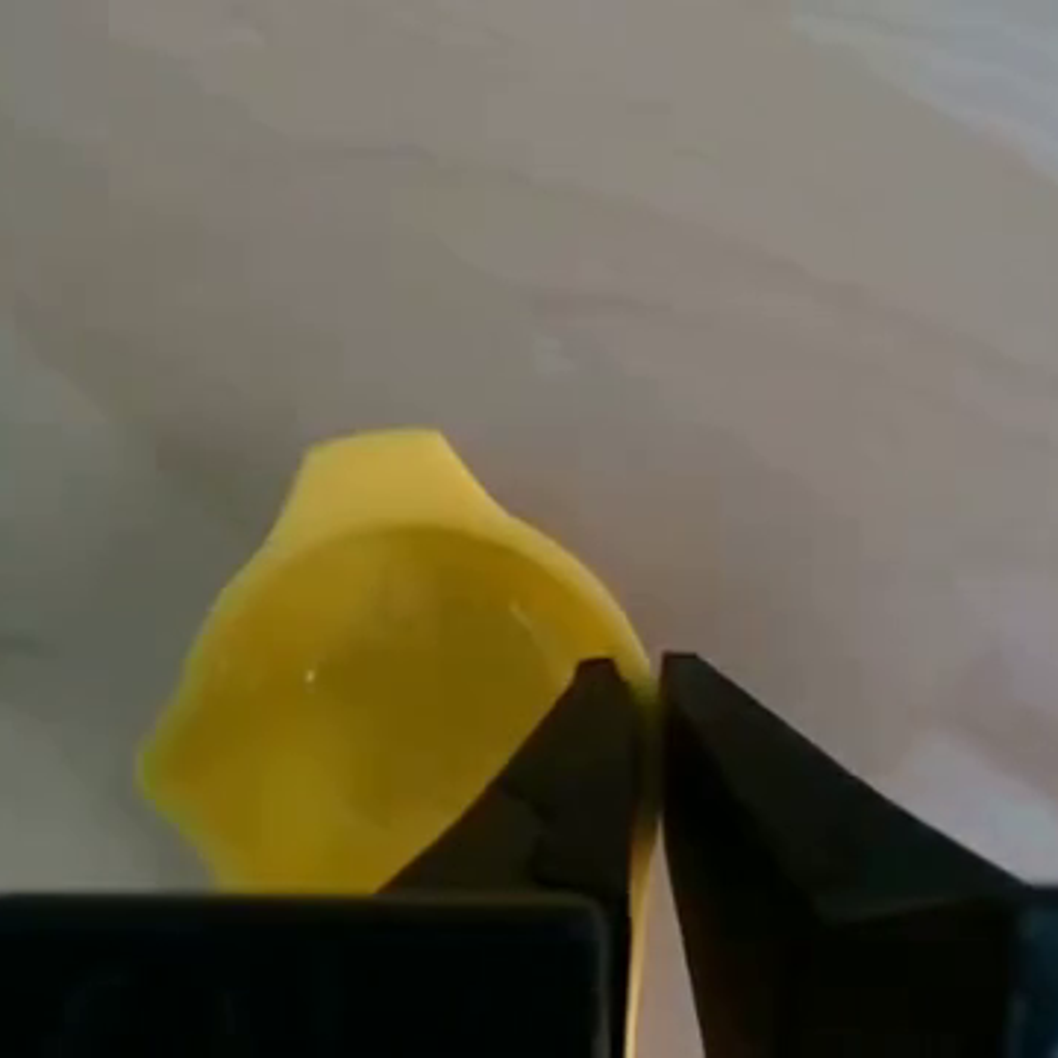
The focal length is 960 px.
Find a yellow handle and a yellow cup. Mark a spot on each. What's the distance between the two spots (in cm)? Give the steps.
Yellow handle: pixel (377, 480), depth ≈ 12.7 cm
Yellow cup: pixel (409, 618), depth ≈ 12.6 cm
Difference in the image plane ≈ 1.9 cm
Depth difference = 12.7 - 12.6 = 0.1 cm
Total distance = sqrt(difference in the image plane^2 + depth difference^2) = sqrt(1.9^2 + 0.1^2) = 1.9 cm
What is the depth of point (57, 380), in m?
0.146
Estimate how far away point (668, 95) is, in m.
0.125
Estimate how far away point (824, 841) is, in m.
0.064
